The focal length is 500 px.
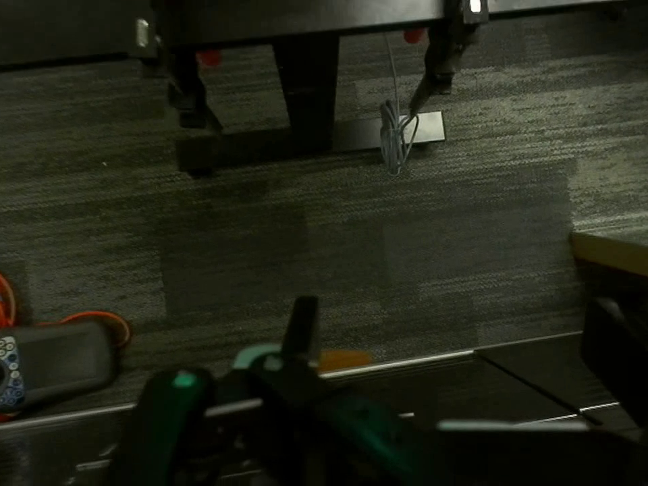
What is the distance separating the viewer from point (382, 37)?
1.216m

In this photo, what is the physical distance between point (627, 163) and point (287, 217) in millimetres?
862

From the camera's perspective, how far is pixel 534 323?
117.7 cm

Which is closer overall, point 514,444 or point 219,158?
point 514,444

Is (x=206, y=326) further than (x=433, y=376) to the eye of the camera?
Yes

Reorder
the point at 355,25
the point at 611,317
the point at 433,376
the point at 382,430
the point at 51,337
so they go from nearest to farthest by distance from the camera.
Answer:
the point at 382,430, the point at 611,317, the point at 355,25, the point at 433,376, the point at 51,337

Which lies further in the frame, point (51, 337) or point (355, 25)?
point (51, 337)

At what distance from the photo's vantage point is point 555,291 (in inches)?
46.49

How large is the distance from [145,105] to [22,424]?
0.721 meters

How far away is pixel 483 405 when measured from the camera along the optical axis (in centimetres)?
66.5

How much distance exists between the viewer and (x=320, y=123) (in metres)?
0.919

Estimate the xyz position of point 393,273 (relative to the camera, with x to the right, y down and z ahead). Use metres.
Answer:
(0.170, 0.073, 1.188)

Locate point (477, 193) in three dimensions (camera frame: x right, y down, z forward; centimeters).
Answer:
(37.8, -12.2, 119.5)

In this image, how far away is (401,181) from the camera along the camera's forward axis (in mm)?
1197

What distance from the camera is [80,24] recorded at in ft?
1.282

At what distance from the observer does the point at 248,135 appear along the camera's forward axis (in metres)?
1.152

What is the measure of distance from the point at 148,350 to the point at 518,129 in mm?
1038

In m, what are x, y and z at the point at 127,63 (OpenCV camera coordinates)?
(-0.464, -0.425, 1.216)

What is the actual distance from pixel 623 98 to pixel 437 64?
3.411ft

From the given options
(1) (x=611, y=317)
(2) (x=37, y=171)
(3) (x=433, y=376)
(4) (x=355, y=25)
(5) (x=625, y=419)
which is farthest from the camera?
(2) (x=37, y=171)

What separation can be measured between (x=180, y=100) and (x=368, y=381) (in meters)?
0.644

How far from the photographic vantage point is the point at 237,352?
118.3cm

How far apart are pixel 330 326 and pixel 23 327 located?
67.3cm
